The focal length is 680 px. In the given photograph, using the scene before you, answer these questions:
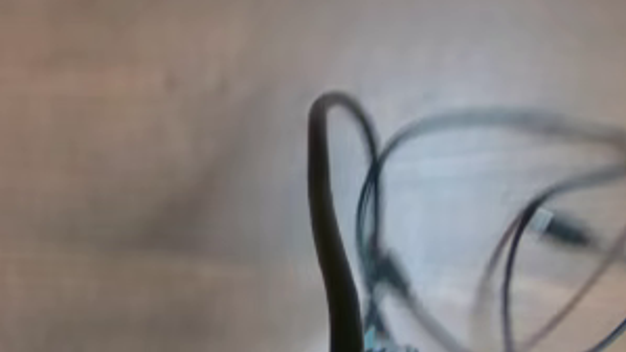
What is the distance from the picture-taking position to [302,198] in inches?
18.31

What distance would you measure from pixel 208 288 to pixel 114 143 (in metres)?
0.12

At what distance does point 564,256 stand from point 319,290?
0.568ft

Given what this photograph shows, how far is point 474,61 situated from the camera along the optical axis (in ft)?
1.57

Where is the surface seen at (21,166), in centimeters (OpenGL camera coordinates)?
(-19.1, 0.7, -46.0)

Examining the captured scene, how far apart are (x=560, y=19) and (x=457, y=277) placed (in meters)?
0.20

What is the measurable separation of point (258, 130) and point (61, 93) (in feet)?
0.44

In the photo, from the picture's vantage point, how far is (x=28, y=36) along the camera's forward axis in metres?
0.47

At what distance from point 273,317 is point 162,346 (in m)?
0.07

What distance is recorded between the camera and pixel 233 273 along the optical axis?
45.9 cm

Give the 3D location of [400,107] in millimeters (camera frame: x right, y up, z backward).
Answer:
(62, 48, -473)

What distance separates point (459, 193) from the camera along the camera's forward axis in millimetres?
469

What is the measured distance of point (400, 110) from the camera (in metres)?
0.47

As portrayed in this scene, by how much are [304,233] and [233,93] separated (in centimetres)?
10.7

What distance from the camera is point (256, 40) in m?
0.47

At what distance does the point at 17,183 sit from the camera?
459 millimetres

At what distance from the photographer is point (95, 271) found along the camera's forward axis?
456mm

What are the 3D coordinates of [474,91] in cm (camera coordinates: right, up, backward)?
(11.5, 6.0, -47.6)
